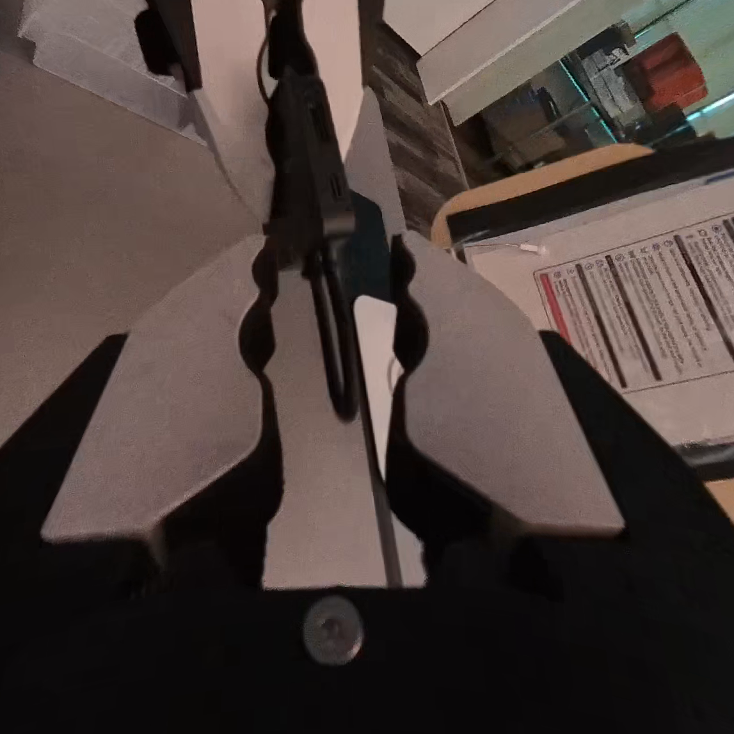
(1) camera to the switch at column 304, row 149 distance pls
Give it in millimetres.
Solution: 161 mm.
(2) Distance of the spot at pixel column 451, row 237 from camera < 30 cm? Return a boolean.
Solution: False
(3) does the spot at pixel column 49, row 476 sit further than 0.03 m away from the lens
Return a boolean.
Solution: True
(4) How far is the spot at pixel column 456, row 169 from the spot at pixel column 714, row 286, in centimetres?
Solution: 308.9 cm.
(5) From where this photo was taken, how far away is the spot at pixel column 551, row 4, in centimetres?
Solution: 276.1 cm.
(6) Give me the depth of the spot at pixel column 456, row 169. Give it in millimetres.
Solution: 3242 mm.
